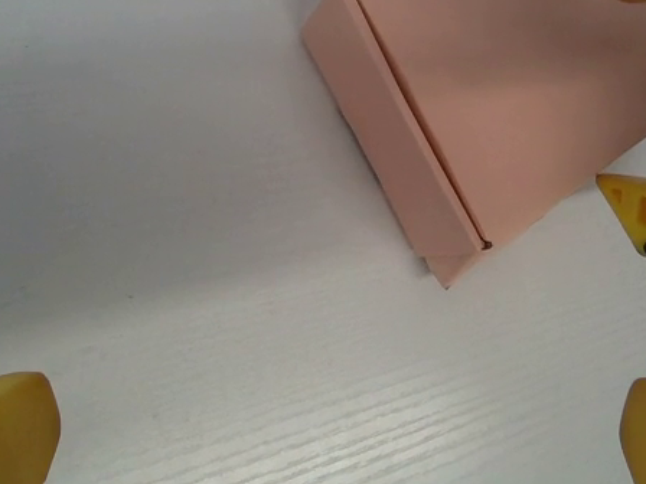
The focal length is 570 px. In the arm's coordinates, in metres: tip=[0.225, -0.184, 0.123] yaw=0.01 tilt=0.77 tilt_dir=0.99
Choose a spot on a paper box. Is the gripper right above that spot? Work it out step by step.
Paper box: pixel (518, 66)
Spot straight below the gripper: (198, 344)
Error right in the image ~ 0.095 m
Error up in the image ~ 0.095 m
Image right, in the arm's axes = (cos(yaw), sin(yaw)) = (cos(0.01), sin(0.01)) = (1.000, 0.010)
Image up, in the arm's axes = (-sin(yaw), cos(yaw)) = (-0.010, 1.000)
Move = error right * image right + error up * image up = 0.095 * (1.000, 0.010) + 0.095 * (-0.010, 1.000) = (0.094, 0.096) m
Target = tip + move = (0.225, -0.184) + (0.094, 0.096) = (0.319, -0.088) m
Length of the move = sqrt(0.094**2 + 0.096**2) = 0.134 m
Lined up (within 0.02 m)? 0.134 >= 0.02, so no
